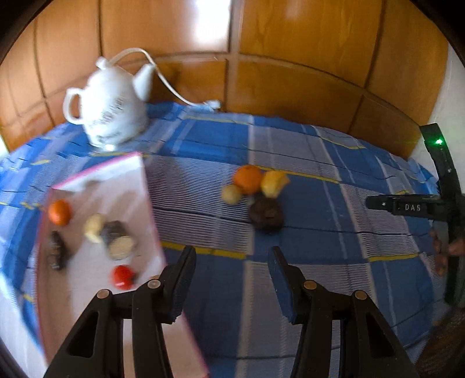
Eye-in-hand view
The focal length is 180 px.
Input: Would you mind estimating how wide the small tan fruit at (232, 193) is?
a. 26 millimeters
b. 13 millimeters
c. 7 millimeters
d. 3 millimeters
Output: a
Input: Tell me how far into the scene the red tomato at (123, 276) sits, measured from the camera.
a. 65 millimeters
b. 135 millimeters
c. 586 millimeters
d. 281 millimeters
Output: b
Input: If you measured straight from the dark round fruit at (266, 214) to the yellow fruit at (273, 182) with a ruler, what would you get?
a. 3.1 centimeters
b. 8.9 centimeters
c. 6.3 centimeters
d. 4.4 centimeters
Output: d
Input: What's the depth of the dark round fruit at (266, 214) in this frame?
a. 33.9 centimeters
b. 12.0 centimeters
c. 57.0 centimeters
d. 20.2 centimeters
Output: d
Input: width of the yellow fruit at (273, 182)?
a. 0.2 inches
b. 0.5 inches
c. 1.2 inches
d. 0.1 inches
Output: c
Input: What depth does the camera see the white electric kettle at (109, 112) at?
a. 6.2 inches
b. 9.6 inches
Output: b
